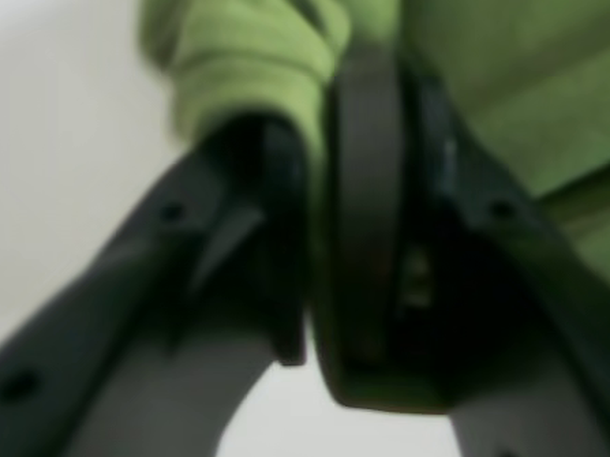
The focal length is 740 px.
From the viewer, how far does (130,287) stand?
0.249ft

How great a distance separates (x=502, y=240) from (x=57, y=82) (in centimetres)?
17.4

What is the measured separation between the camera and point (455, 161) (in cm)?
9.4

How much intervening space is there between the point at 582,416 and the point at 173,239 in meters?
0.04

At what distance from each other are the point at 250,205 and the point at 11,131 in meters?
0.16

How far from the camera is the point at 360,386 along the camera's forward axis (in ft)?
0.35

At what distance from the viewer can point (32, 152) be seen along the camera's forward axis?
223 mm

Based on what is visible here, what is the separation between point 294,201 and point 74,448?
4.2 centimetres

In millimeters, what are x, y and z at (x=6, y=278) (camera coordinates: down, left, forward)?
(14, 88, 229)

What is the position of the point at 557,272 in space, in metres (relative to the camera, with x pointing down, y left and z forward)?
(0.004, -0.026, 0.075)

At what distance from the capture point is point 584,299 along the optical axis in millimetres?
72

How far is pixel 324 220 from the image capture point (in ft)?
0.33

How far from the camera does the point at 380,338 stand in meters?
0.10

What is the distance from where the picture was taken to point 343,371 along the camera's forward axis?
0.11m

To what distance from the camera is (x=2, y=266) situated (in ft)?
0.75

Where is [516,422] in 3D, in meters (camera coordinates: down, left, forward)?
(0.020, -0.022, 0.079)
